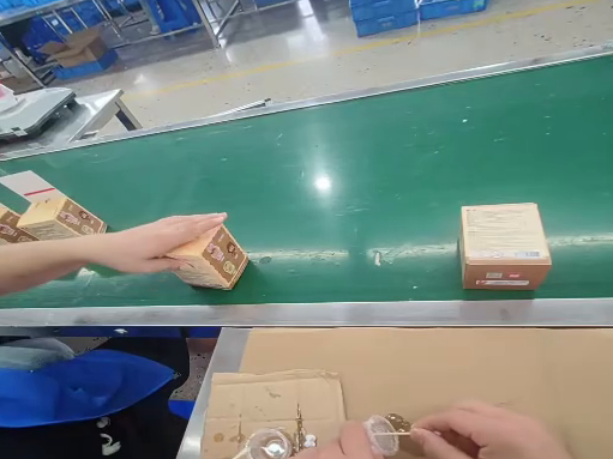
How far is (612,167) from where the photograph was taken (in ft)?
1.749

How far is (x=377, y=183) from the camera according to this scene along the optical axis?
61.0 cm

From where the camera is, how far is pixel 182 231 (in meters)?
0.446

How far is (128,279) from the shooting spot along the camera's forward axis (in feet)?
1.925

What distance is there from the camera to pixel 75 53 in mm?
3883

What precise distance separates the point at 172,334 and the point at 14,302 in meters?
0.271

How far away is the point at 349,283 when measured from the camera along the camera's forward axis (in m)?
0.472

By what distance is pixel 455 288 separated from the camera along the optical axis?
437 millimetres

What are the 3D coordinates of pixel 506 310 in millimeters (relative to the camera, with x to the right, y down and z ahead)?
(213, 115, 405)

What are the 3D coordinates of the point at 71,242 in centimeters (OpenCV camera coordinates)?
(-27.5, 2.1, 43.8)

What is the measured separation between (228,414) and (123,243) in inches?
10.87

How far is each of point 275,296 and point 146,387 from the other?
0.367 meters

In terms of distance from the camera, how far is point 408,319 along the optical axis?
1.374 feet

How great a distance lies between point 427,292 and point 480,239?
10.1 cm

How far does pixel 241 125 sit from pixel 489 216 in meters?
0.597

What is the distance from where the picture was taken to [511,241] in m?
0.388

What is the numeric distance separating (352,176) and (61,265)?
1.465 feet

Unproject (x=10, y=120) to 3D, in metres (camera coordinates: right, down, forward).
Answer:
(-0.871, -0.417, 1.154)
